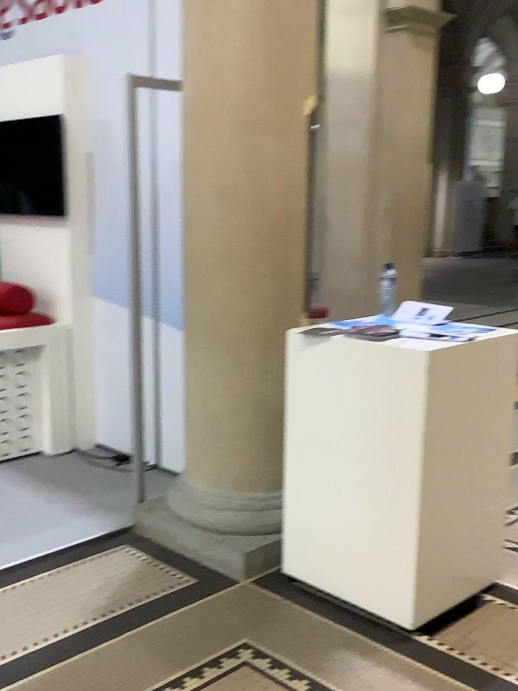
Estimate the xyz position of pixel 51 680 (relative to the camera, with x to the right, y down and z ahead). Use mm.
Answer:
(-638, 1035, 2469)

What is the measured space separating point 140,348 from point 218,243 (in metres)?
1.37

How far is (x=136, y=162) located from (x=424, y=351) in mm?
2214

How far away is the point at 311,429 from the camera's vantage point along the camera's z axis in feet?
9.96

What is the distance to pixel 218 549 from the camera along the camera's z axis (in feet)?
10.8

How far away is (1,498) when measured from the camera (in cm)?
395

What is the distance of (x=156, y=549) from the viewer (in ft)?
11.4

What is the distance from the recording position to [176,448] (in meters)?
4.26

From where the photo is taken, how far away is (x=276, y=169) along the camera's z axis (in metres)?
3.20

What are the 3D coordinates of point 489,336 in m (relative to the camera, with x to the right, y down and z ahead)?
(0.80, -0.03, 2.90)

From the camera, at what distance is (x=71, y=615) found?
2.87 metres

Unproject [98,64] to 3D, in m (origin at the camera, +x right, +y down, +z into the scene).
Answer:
(-0.86, -1.50, 4.43)

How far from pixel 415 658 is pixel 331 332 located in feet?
3.72

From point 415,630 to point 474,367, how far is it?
3.03ft

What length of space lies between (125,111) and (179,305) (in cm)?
119

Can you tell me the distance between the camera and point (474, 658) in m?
2.65

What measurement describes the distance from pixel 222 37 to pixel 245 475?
171 cm

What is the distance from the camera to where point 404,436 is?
108 inches
